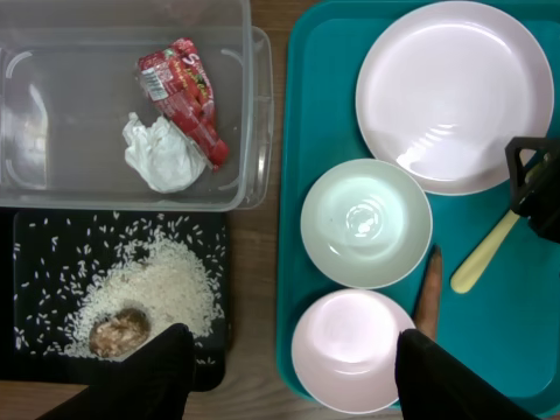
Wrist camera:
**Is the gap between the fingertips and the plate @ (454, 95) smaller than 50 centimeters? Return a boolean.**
True

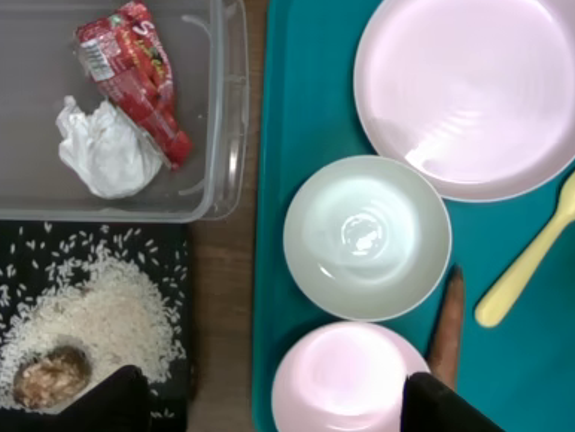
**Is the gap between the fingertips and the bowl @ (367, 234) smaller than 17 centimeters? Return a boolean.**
False

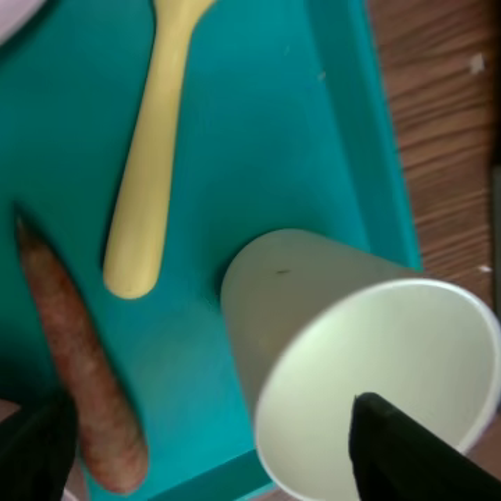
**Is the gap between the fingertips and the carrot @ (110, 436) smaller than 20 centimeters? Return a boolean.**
True

